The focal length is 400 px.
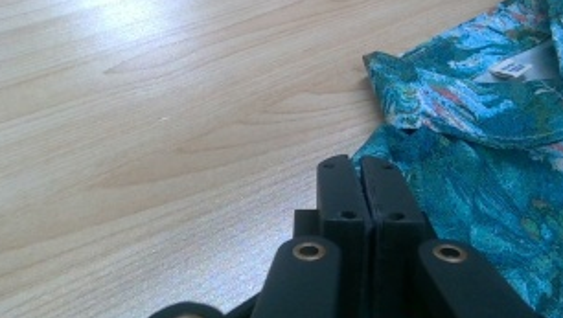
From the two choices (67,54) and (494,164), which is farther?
(67,54)

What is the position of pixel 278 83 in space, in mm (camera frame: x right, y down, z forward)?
(-1, -35, 186)

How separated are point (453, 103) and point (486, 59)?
46 mm

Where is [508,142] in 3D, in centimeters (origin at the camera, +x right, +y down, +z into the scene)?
(9.6, -0.7, 16.1)

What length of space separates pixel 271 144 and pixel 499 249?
0.312 feet

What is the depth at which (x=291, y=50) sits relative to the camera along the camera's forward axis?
0.20 meters

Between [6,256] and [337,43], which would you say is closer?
[6,256]

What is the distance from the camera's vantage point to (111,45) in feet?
0.64

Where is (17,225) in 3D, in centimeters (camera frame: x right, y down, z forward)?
(-8.9, 2.3, 14.2)

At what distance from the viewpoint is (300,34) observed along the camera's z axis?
0.21 metres

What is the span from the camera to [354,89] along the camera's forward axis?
18.7cm

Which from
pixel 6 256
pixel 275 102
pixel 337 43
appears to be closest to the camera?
pixel 6 256

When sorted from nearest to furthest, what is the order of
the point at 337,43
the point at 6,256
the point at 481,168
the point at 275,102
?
the point at 6,256 < the point at 481,168 < the point at 275,102 < the point at 337,43

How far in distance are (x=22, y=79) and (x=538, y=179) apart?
0.22m

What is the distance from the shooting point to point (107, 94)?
17.7cm

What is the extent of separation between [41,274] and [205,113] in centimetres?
8.3

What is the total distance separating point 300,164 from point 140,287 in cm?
7.3

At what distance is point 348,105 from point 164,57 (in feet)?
0.29

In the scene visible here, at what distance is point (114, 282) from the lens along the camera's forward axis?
132mm

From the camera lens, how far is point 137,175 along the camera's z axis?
15.5 cm

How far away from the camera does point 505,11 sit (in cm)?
21.2

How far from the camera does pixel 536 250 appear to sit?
0.14 meters

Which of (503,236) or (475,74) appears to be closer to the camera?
(503,236)
